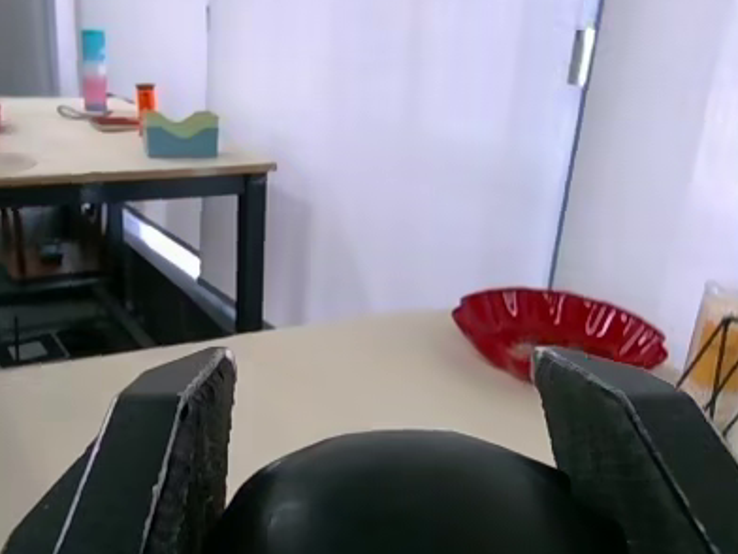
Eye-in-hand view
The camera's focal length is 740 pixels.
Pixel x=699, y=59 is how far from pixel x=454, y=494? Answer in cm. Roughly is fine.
97 centimetres.
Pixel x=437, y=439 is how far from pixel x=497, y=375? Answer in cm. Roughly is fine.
73 centimetres.
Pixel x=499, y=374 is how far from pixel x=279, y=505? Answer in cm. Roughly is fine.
74 centimetres.
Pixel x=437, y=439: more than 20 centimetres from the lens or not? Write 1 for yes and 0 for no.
0
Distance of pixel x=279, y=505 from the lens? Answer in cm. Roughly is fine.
8 centimetres.
